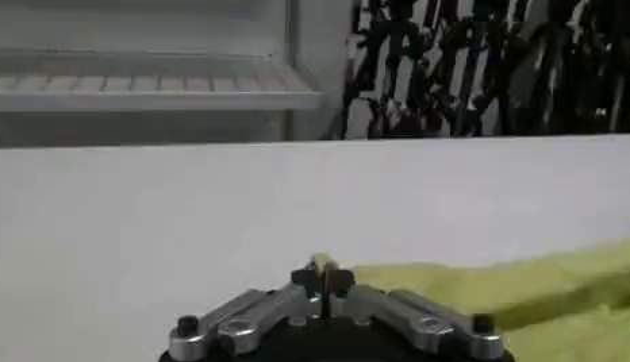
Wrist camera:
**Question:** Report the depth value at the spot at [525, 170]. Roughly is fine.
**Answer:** 56cm

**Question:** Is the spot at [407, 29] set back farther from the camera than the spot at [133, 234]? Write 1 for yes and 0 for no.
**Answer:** 1

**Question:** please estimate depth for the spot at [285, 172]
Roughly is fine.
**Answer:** 49cm

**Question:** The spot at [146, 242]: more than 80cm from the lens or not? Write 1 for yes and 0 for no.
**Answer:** 0

